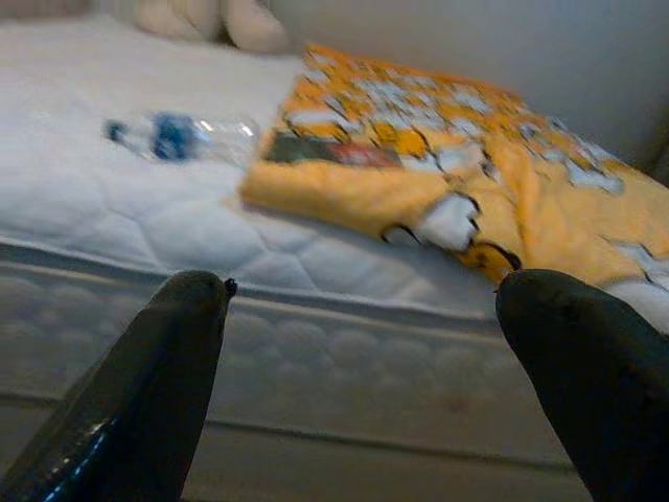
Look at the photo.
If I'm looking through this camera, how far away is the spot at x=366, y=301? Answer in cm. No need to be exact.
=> approximately 48cm
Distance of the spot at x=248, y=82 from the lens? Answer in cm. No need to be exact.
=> approximately 96cm
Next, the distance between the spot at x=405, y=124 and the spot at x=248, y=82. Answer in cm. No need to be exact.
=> approximately 38cm
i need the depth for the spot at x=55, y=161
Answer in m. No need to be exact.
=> approximately 0.50m
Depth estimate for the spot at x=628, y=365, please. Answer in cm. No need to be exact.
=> approximately 6cm
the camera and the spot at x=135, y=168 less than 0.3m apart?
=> no
